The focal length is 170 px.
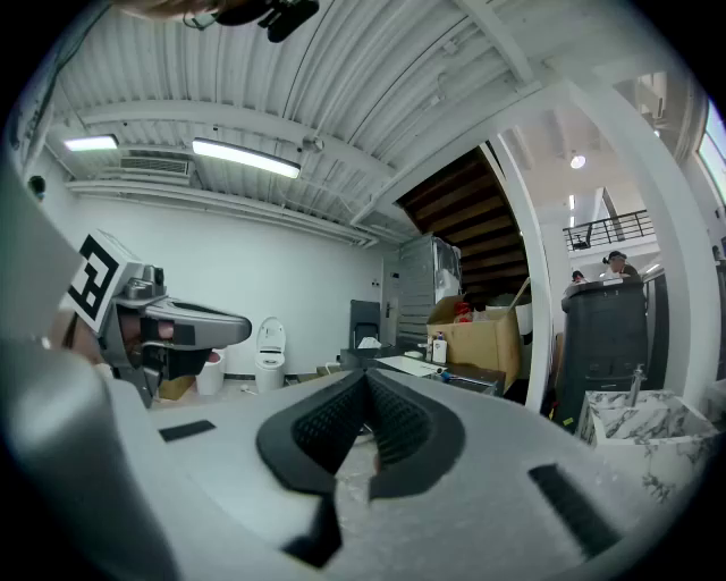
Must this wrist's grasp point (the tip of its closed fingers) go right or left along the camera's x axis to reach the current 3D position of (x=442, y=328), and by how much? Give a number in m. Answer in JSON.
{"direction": "right", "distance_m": 0.538}

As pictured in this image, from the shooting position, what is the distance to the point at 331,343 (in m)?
2.847

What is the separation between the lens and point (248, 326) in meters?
0.151

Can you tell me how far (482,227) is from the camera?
197.8 centimetres

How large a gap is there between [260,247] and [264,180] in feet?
3.422

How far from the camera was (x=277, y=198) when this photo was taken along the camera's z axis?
250.6 centimetres

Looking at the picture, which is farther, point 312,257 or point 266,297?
point 312,257

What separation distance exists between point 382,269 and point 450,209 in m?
1.975

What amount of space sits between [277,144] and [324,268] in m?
2.035

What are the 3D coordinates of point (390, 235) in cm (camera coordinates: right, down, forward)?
(50.2, -95.7, 318.4)

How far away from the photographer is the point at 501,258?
2124 millimetres

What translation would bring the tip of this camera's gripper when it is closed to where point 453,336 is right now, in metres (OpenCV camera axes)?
(0.579, 0.279, 0.900)

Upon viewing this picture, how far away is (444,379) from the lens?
26.79 inches

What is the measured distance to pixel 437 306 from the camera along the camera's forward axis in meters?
1.190

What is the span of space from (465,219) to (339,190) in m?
1.854

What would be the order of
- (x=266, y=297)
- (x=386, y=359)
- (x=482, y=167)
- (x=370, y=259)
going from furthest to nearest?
(x=370, y=259)
(x=266, y=297)
(x=482, y=167)
(x=386, y=359)

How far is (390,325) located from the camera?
142.45 inches

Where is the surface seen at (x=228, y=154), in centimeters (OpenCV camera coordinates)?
(-134.7, -129.1, 116.7)

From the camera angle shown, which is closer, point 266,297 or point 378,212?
point 266,297

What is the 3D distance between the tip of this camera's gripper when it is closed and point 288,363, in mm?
2850

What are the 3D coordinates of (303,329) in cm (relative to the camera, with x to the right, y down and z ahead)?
(-99.7, 72.6, 263.9)

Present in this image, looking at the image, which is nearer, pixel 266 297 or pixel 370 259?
pixel 266 297

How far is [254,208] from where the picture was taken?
222.9 cm

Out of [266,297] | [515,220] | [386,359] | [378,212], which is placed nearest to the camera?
[386,359]

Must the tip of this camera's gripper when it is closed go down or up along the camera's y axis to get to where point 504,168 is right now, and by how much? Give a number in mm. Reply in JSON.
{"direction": "up", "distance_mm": 970}

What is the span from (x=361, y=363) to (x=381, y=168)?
6.741 feet

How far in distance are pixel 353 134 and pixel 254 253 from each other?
2.186 metres
